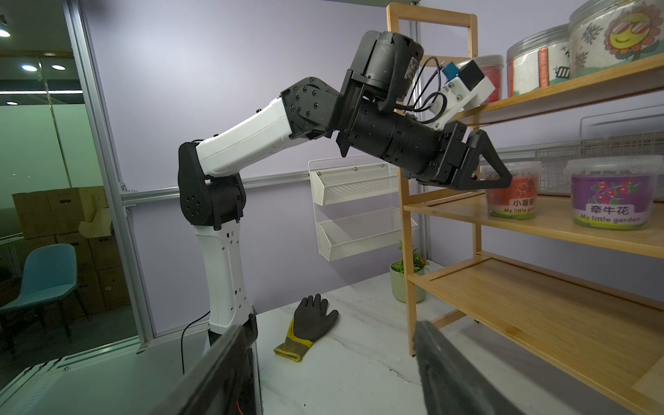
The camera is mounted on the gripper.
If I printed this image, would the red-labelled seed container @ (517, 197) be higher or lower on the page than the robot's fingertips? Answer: higher
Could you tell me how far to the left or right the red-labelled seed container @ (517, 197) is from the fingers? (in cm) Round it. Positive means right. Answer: 25
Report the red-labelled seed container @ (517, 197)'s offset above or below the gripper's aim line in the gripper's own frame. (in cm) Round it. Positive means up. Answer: -5
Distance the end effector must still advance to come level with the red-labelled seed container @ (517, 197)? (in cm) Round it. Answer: 22
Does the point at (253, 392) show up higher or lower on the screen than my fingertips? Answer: lower
